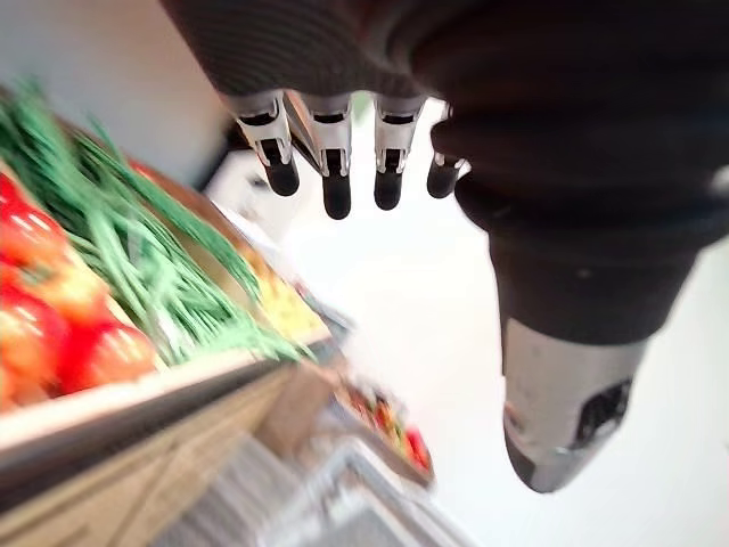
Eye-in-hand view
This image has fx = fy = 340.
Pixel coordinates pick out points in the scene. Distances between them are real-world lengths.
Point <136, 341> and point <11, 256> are 91 millimeters apart.
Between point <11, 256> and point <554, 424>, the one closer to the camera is point <554, 424>.
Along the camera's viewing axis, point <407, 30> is 52 millimeters out.
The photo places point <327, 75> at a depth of 78 millimeters.
